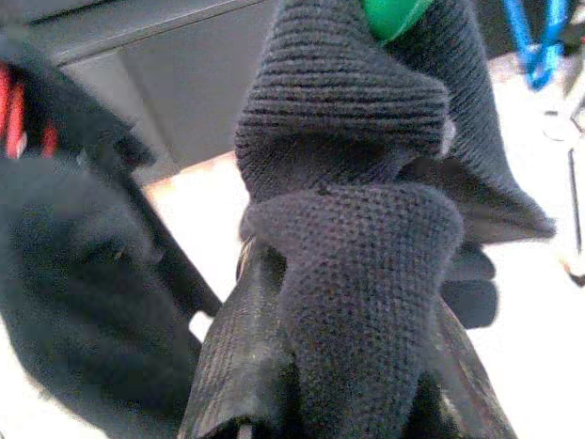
Less than 20 mm from the camera: is that where the black knit garment @ [358, 276] is? Reply YES or NO. -> NO
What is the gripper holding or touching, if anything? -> Dark ribbed knit fabric
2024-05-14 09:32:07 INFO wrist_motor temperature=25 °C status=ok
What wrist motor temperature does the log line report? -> The log line reports a wrist motor temperature of 25 °C.
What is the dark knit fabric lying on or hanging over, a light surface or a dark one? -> Over a light surface
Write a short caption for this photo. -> Gripper with dark knit fabric
